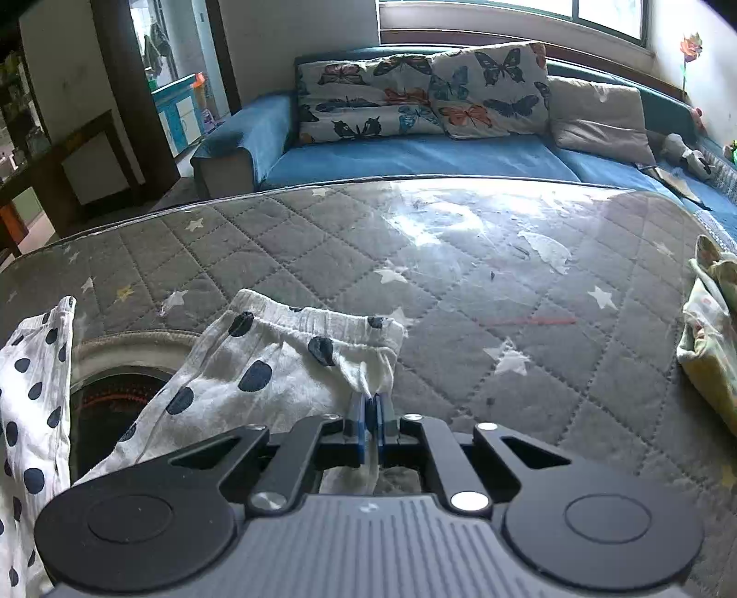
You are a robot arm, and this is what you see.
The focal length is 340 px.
Query: What's the depth to the blue sofa @ 415,157? Measure in cm. Return JSON.
Result: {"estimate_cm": 107.7}
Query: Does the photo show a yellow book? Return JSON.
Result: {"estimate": false}
Query: Where in the image do you see any cover, and how far from the camera (in cm)? Return JSON.
Result: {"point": [461, 276], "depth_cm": 23.0}
